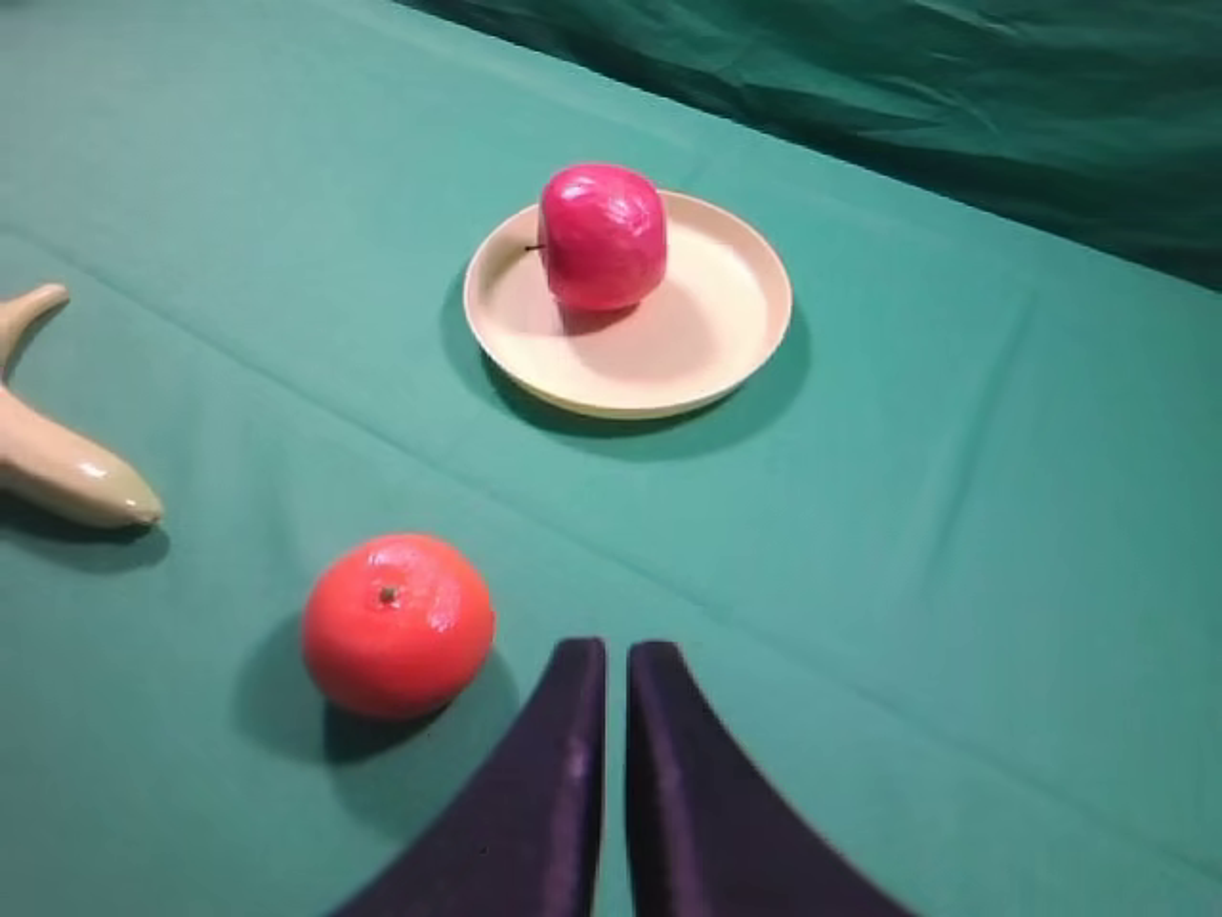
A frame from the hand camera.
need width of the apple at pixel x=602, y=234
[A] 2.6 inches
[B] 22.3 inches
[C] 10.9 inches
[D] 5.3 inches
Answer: A
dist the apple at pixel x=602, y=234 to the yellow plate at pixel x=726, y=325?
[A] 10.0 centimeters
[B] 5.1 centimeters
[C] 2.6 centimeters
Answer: A
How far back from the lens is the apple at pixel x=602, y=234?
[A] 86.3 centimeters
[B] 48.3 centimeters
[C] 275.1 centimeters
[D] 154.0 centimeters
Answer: B
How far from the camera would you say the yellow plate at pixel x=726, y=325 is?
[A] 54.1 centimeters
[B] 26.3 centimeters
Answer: A
